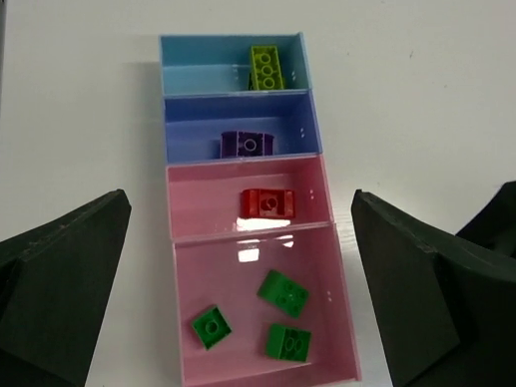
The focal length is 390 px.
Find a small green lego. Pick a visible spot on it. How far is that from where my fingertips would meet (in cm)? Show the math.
Where the fingertips would meet: pixel (238, 198), depth ≈ 14.9 cm
Small green lego: pixel (277, 289), depth ≈ 42.2 cm
Ahead = object depth - fingertip depth = 42.2 - 14.9 = 27.3 cm
Right of the fingertips ≈ 3.0 cm
Down from the fingertips ≈ 13.3 cm
Straight-line distance = √(ahead² + right² + down²) = √(27.3² + 3.0² + 13.3²) = 30.5 cm
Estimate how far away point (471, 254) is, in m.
0.084
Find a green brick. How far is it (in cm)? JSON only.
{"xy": [288, 343], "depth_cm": 40.9}
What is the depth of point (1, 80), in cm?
45.7
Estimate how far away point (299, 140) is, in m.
0.474
